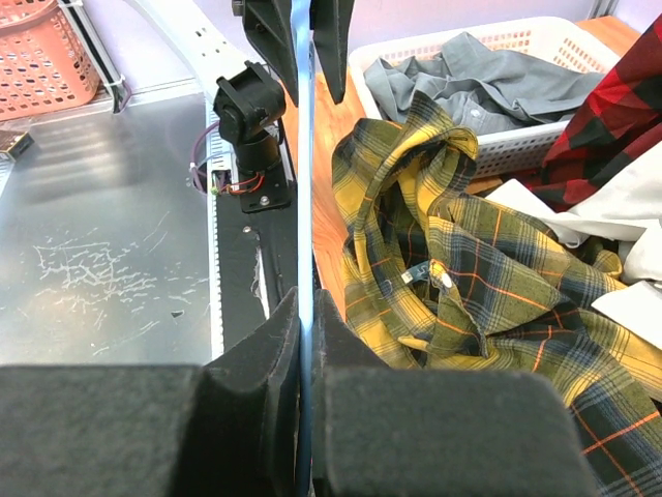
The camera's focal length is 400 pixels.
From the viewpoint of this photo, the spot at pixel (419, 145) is 373 mm away.
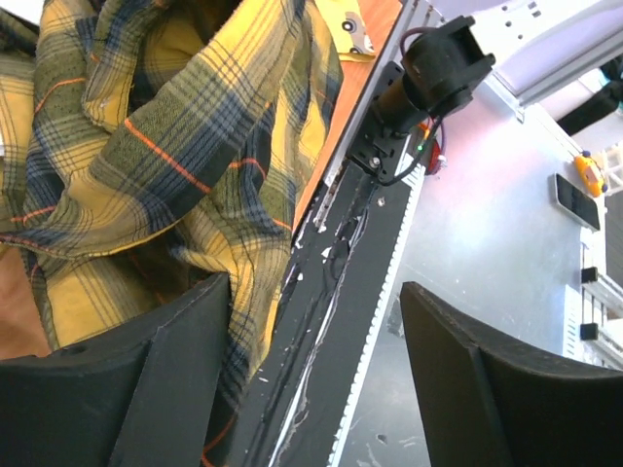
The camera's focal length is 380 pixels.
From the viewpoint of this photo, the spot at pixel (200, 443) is 112 mm away.
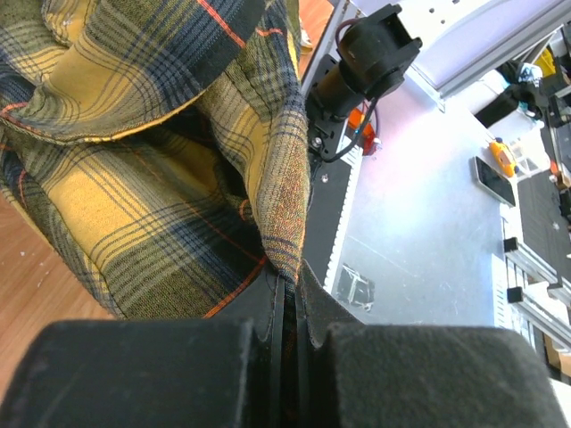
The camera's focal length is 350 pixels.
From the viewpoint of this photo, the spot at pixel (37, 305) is 250 mm away.
